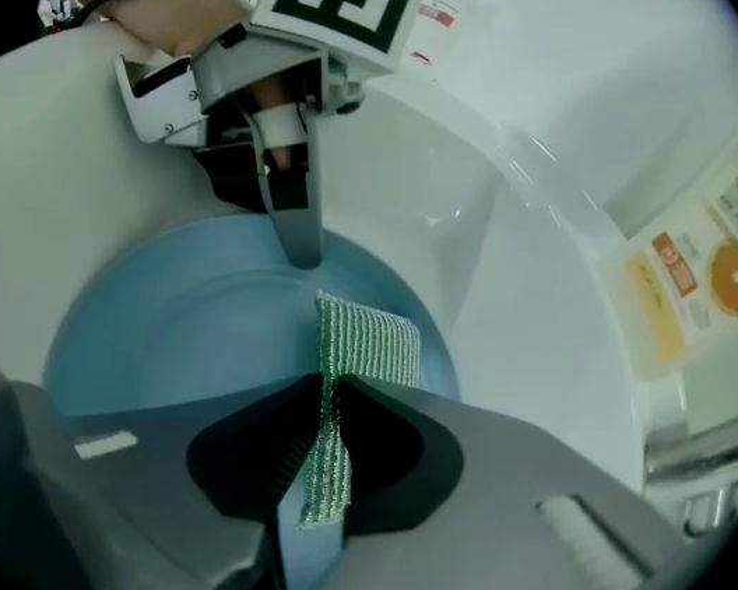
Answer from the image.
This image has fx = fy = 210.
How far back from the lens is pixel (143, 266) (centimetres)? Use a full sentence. The distance between the lens and pixel (143, 266) is 7.8 cm.
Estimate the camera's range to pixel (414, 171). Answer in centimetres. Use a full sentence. The estimated depth of pixel (414, 171) from the camera is 18.6 cm.
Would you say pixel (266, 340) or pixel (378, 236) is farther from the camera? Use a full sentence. Between pixel (266, 340) and pixel (378, 236), the object deeper in the scene is pixel (378, 236).
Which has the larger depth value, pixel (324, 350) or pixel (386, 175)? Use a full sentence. As for pixel (324, 350) and pixel (386, 175), the farther away is pixel (386, 175).
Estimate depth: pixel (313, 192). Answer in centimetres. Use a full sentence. The distance between the lens and pixel (313, 192) is 10.0 cm.
